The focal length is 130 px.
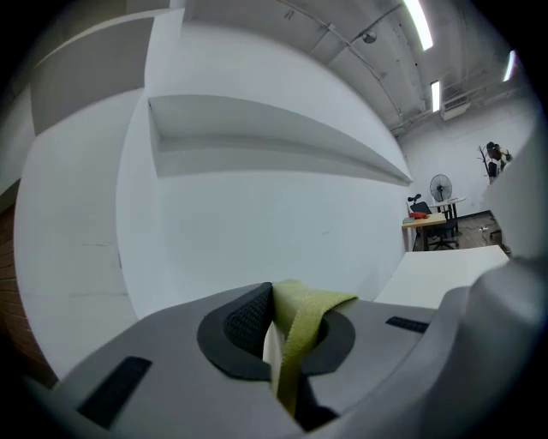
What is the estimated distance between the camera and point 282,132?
46.5cm

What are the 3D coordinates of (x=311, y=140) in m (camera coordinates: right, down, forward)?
(0.191, -0.383, 0.550)

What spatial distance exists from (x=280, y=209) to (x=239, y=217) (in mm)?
152

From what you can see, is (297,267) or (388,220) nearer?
(297,267)

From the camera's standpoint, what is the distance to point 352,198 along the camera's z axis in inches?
28.12

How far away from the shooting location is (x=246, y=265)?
1.214 ft

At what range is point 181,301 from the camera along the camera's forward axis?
10.48 inches

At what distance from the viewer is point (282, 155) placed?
509 mm

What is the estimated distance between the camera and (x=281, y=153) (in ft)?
1.661

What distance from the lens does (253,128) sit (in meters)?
0.408

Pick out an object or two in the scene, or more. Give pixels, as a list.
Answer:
- tablecloth [294,321]

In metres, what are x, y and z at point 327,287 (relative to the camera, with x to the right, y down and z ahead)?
(0.251, 0.306, 0.512)

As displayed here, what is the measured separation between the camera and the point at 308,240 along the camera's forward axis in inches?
19.50

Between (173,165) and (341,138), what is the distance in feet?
2.438

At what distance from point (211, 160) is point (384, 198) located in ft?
5.034

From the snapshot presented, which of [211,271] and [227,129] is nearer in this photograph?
[211,271]

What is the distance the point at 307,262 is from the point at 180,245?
1.427 feet
